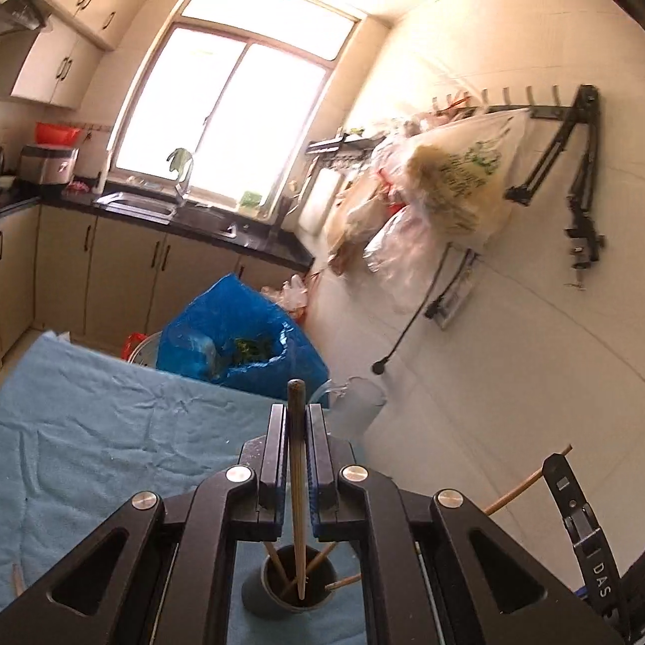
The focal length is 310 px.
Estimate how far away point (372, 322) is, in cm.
88.9
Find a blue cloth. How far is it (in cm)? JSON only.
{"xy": [90, 449], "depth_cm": 34.9}
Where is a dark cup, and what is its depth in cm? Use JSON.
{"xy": [257, 596], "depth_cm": 23.4}
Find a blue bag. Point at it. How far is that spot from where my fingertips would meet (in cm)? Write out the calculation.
Where the fingertips would meet: at (296, 414), depth: about 13.1 cm
Blue bag: at (239, 339), depth: about 88.0 cm
Forward = object depth - fingertip depth = 88.0 - 13.1 = 74.9 cm
Right of the fingertips: about -16.5 cm
Down from the fingertips: about -1.9 cm
Straight-line distance = sqrt(forward^2 + right^2 + down^2) = sqrt(74.9^2 + (-16.5)^2 + (-1.9)^2) = 76.7 cm
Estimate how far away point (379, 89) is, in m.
1.213
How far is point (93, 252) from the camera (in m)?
1.209
